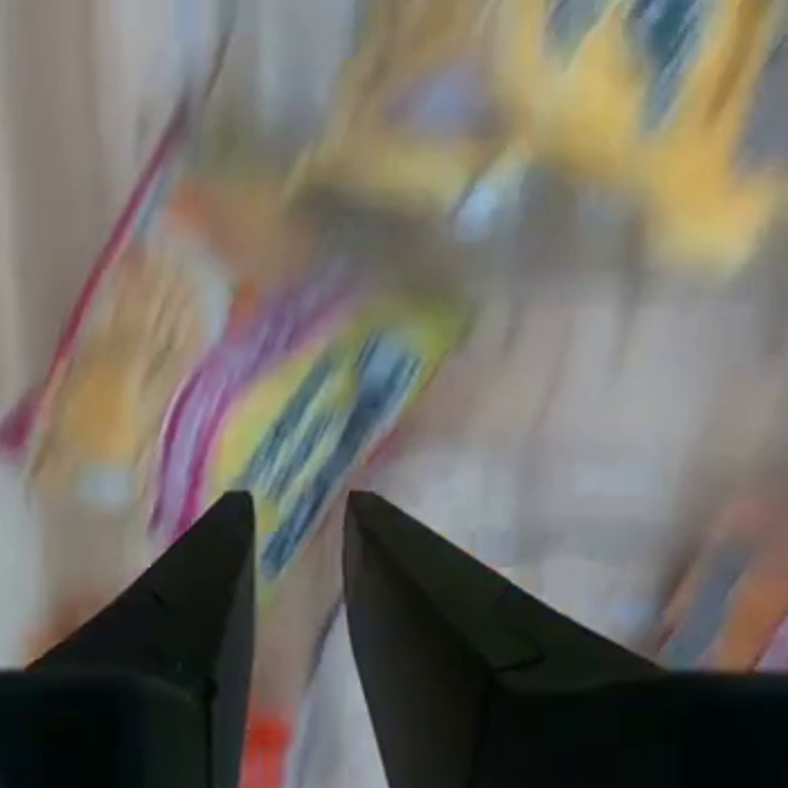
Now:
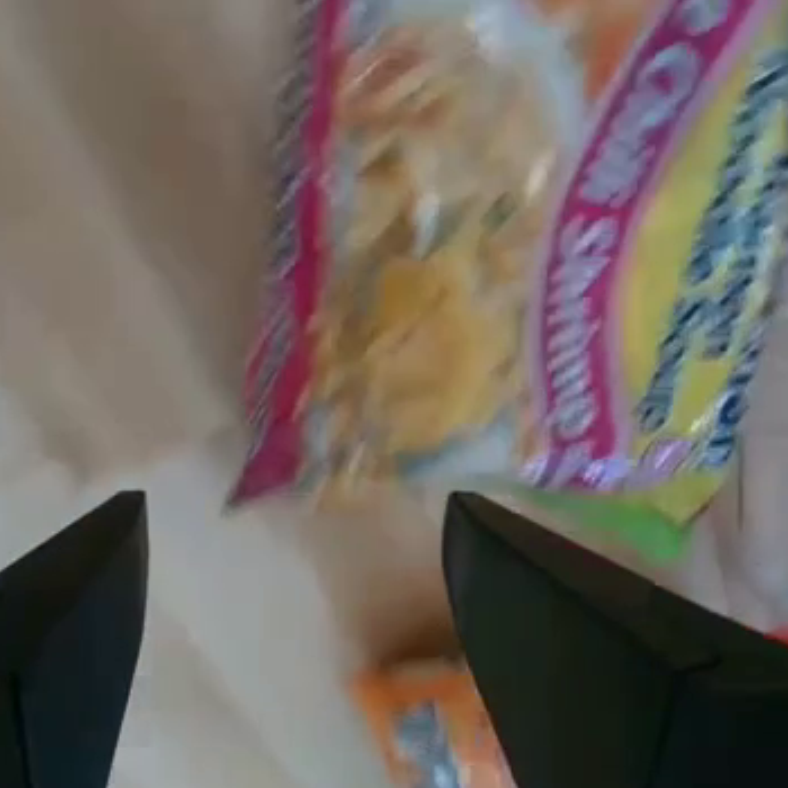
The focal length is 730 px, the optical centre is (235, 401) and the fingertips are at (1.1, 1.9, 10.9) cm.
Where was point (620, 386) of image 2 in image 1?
[210, 474]
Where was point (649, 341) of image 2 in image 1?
[236, 457]
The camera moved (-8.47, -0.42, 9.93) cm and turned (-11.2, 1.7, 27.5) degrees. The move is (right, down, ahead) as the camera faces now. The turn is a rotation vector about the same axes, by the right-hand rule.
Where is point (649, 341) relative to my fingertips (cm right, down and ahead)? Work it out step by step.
In image 1: (236, 457)
Lens distortion: small
With the camera's turn undone = (236, 457) rotated by (11.2, -1.7, -27.5) degrees = (207, 318)
Shift in x = 207 - 649 = -442 px
Pixels from centre = 207 - 235 = -28 px
Depth = (focal length × move right - pixels from centre × move ahead) / shift = (730 × (-8.47) - (-28) × 9.93) / (-442) = (-6183.1 - (-278.04)) / (-442) = -5905.06 / (-442) = 13.4 cm
Right of the camera = (x - centre x) × depth / focal length = (649 - 235) × 13.4 / 730 = 7.6 cm
Down from the camera = (y - centre y) × depth / focal length = (341 - 401) × 13.4 / 730 = -1.1 cm
From the fingertips = (right, down, depth) - fingertips = (7.6, -1.1, 13.4) - (1.1, 1.9, 10.9) = (6.5, -3.0, 2.5) cm
Between the fingers? no
